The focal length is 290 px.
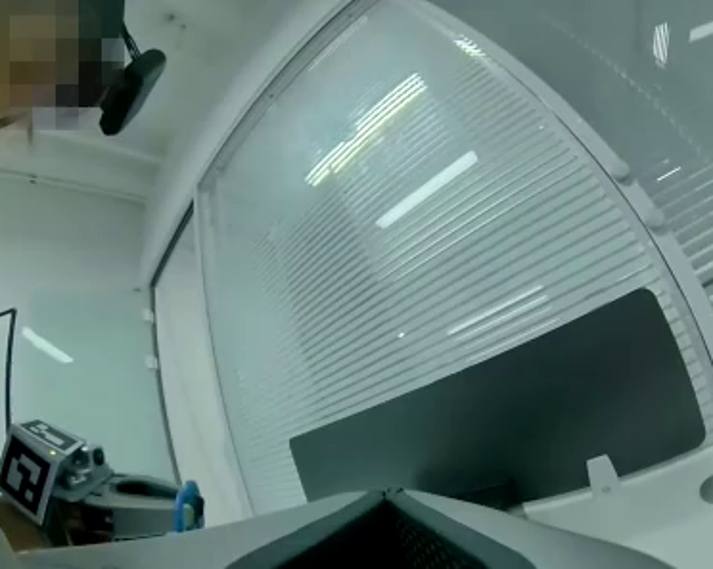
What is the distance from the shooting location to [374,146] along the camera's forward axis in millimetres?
710

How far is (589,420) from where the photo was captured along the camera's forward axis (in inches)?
11.48

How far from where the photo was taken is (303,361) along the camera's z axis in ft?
2.36

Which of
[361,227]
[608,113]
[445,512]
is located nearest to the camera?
[445,512]

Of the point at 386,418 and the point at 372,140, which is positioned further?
the point at 372,140

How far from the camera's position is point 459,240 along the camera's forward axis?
0.52 metres

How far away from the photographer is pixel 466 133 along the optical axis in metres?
0.55

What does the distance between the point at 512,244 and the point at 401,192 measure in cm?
27.1

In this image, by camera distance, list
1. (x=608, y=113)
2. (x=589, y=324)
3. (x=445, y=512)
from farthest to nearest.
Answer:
(x=608, y=113)
(x=589, y=324)
(x=445, y=512)

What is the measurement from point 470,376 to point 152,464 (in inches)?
70.66

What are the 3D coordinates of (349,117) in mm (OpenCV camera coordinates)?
(-25, -473, 798)

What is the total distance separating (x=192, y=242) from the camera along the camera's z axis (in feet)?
4.93

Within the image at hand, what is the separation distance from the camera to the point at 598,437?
0.908 ft

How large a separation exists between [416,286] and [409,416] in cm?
24.9

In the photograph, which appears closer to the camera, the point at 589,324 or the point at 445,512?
the point at 445,512

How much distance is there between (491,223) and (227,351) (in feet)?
3.04

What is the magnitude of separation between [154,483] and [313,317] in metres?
0.52

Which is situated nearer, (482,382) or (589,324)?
(589,324)

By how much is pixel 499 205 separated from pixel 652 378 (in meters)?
0.37

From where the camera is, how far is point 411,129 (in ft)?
2.13

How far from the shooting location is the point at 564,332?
341mm

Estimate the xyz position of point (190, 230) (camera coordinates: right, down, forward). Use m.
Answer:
(-0.920, -0.322, 1.553)

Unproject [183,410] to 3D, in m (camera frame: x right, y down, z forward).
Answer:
(-0.937, 0.627, 1.333)
